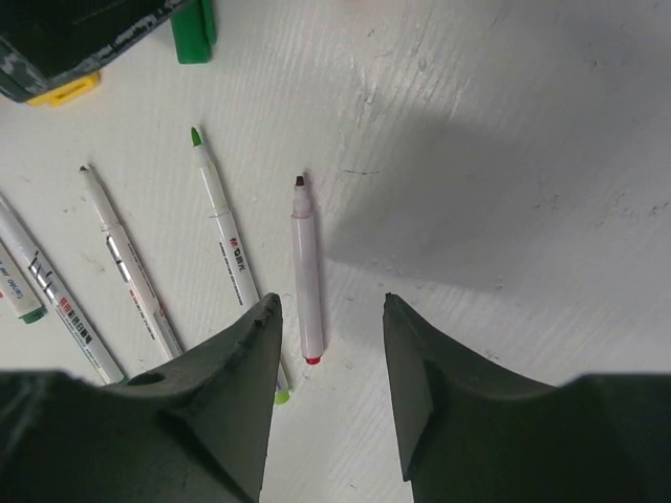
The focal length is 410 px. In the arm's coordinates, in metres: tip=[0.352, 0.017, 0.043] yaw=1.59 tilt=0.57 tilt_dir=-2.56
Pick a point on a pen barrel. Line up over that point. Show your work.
Pen barrel: pixel (306, 266)
Where the gripper would land: (352, 275)
Offset right in the picture ≈ -0.020 m
Offset up in the picture ≈ 0.001 m
Picture right, in the arm's axes = (cos(yaw), sin(yaw)) = (cos(1.59), sin(1.59)) = (-0.019, 1.000)
Picture up, in the arm's axes = (-sin(yaw), cos(yaw)) = (-1.000, -0.019)
Move = offset right × picture right + offset up × picture up = -0.020 × (-0.019, 1.000) + 0.001 × (-1.000, -0.019) = (-0.001, -0.020) m
Goal = tip + move = (0.352, 0.017) + (-0.001, -0.020) = (0.351, -0.003) m
Distance to move = √((-0.001)² + (-0.020)²) = 0.02002 m
Lined up before the move (within 0.02 m)? 0.02002 ≥ 0.02, so no
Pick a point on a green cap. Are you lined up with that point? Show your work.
Green cap: pixel (194, 30)
Where the gripper would land: (352, 275)
Offset right in the picture ≈ -0.057 m
Offset up in the picture ≈ 0.091 m
Picture right, in the arm's axes = (cos(yaw), sin(yaw)) = (cos(1.59), sin(1.59)) = (-0.019, 1.000)
Picture up, in the arm's axes = (-sin(yaw), cos(yaw)) = (-1.000, -0.019)
Move = offset right × picture right + offset up × picture up = -0.057 × (-0.019, 1.000) + 0.091 × (-1.000, -0.019) = (-0.090, -0.059) m
Goal = tip + move = (0.352, 0.017) + (-0.090, -0.059) = (0.262, -0.042) m
Distance to move = √((-0.090)² + (-0.059)²) = 0.108 m
Lined up (within 0.02 m)? 0.108 ≥ 0.02, so no
